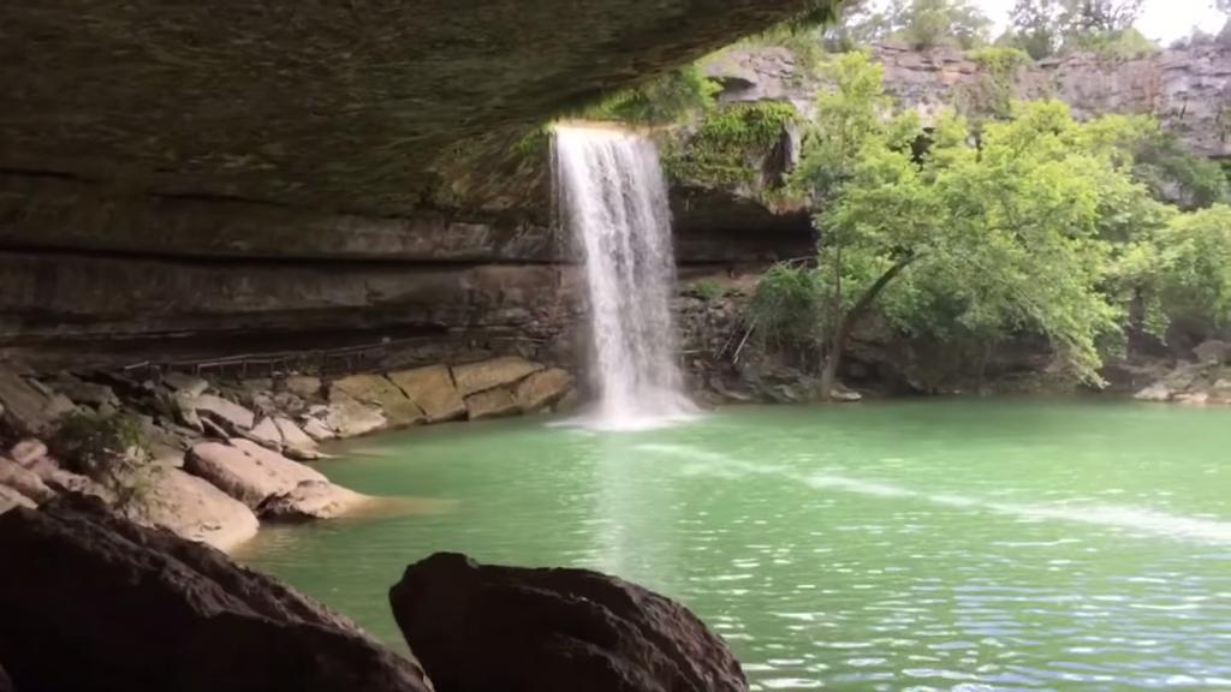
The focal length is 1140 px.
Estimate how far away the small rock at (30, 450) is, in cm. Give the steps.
Edges: (11, 459), (44, 443)
True size ≈ 32.8 cm
Size in pixels = √((44 - 11)² + (459 - 443)²) = 37 px
Depth = focal length × true size / size in pixels = 1140 × 32.8 / 37 = 1010.6 cm
